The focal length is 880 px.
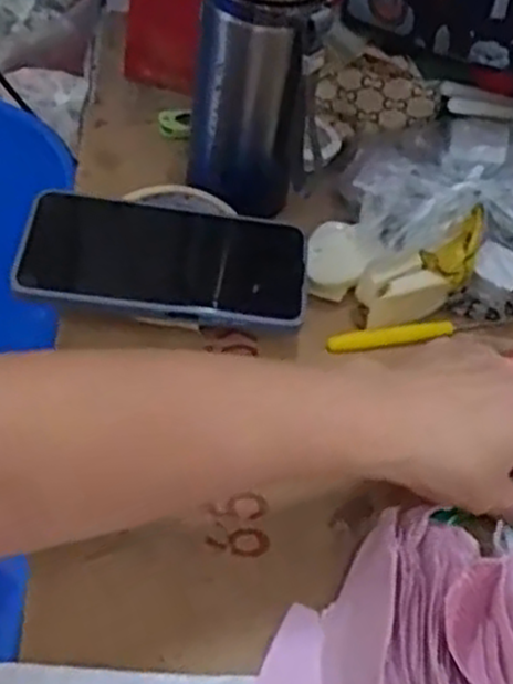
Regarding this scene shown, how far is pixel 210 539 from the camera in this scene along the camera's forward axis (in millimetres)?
461

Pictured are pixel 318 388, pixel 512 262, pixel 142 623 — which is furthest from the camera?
pixel 512 262

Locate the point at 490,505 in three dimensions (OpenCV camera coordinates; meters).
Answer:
(0.110, 0.076, 0.413)

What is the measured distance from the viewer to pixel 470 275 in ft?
1.76

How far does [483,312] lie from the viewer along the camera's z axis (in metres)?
0.55

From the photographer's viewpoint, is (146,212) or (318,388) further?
(146,212)

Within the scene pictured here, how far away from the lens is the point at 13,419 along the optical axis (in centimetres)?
32.3

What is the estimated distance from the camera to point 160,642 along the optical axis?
1.399 feet

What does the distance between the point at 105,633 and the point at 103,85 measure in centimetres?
39.9

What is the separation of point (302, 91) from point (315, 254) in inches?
4.11

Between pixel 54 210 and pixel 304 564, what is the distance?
254 millimetres

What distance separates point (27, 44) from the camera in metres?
1.13

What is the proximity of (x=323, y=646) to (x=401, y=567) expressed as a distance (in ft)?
0.21

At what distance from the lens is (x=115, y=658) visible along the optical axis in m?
0.42

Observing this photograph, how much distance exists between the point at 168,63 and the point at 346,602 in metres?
0.40

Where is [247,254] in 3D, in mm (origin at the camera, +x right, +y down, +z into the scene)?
(-6, -61, 609)

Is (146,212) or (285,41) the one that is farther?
(146,212)

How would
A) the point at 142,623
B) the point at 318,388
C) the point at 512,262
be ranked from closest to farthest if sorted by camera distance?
the point at 318,388 < the point at 142,623 < the point at 512,262

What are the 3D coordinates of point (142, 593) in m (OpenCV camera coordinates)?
(-0.053, 0.119, 0.440)

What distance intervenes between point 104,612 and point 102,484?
121 mm

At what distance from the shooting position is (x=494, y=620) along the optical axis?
0.39 meters

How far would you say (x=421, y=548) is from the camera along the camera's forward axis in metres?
0.40
